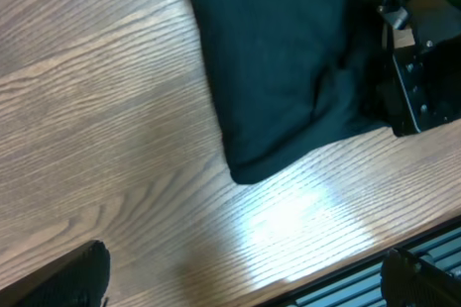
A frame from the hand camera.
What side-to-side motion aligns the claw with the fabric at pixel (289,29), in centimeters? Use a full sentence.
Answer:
The lateral shift required before the jaws line up with the fabric at pixel (289,29) is 4.2 cm to the right.
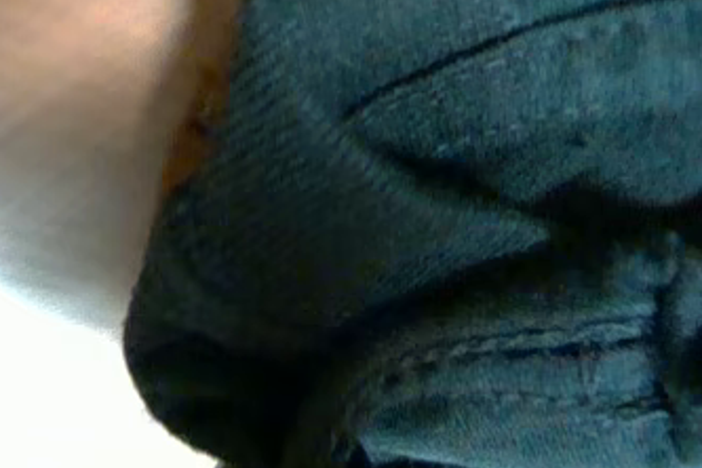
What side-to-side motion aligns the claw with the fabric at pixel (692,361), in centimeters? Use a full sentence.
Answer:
The lateral shift required before the jaws line up with the fabric at pixel (692,361) is 6.5 cm to the right.
